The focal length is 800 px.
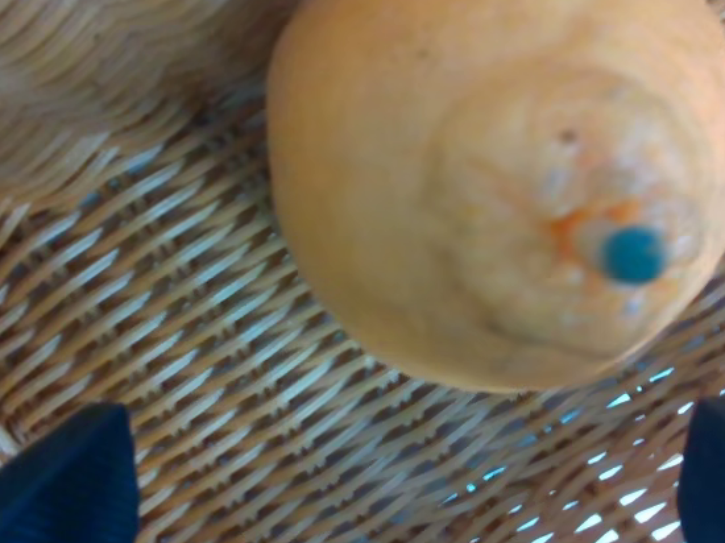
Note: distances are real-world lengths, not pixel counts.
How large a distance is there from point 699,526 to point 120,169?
134 mm

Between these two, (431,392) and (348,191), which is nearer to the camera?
(348,191)

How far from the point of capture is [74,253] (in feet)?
0.598

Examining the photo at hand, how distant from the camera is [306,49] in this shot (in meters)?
0.128

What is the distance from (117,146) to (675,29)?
11.4 centimetres

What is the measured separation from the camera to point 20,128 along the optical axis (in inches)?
5.82

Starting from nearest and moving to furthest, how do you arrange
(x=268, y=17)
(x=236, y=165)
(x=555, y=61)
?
(x=555, y=61) → (x=268, y=17) → (x=236, y=165)

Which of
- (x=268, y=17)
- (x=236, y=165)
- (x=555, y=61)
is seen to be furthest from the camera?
(x=236, y=165)

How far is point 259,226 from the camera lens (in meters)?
0.184

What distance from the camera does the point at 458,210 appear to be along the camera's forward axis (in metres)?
0.108

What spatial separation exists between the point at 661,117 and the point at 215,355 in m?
0.119

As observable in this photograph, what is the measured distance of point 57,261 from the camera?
182 mm

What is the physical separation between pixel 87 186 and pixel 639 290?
0.404 feet

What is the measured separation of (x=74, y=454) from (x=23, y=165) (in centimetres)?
7.9

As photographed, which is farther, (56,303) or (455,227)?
(56,303)

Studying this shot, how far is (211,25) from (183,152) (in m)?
0.038

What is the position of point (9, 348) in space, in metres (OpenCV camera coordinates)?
(-0.080, 0.017, 0.186)

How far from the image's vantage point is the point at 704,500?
0.101m

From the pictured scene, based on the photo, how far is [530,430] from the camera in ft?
0.654

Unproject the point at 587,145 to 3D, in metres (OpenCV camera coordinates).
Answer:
(0.029, -0.016, 0.101)

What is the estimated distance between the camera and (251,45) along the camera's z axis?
6.39 inches

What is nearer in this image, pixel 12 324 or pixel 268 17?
pixel 268 17

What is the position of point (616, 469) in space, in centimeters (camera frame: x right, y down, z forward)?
(6.2, 4.9, 19.6)
